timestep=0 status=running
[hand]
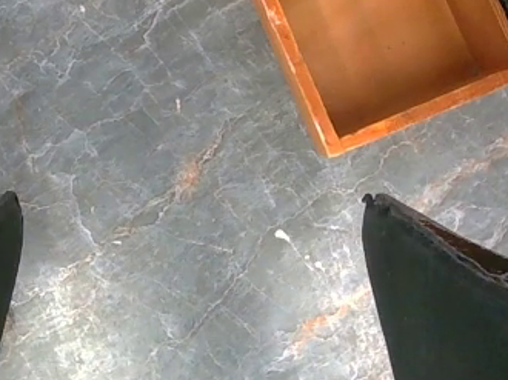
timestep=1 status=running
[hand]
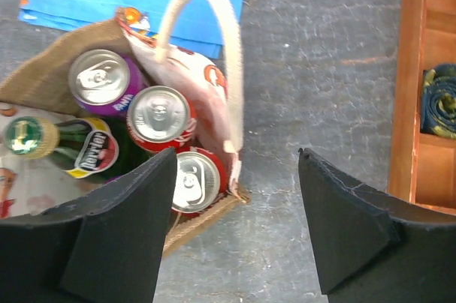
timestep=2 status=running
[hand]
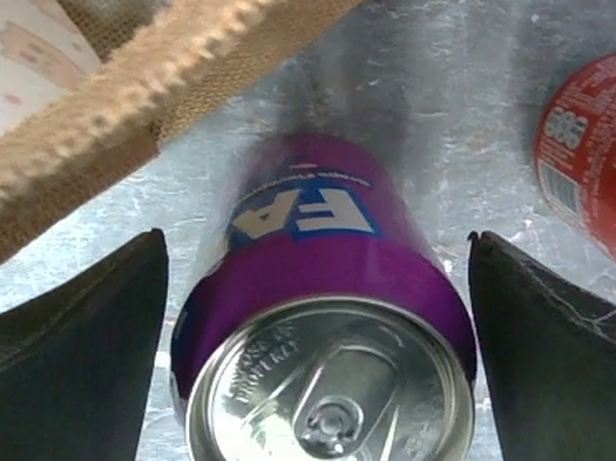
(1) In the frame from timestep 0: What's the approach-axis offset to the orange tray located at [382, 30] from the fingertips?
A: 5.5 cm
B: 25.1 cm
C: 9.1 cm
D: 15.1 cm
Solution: D: 15.1 cm
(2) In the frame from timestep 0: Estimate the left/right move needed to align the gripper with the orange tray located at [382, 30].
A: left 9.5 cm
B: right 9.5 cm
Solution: B: right 9.5 cm
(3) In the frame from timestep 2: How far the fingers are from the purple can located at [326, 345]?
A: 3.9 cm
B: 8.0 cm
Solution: A: 3.9 cm
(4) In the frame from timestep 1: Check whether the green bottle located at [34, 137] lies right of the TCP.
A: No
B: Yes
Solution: A: No
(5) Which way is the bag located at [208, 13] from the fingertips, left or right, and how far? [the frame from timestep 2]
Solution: Left 1.1 cm
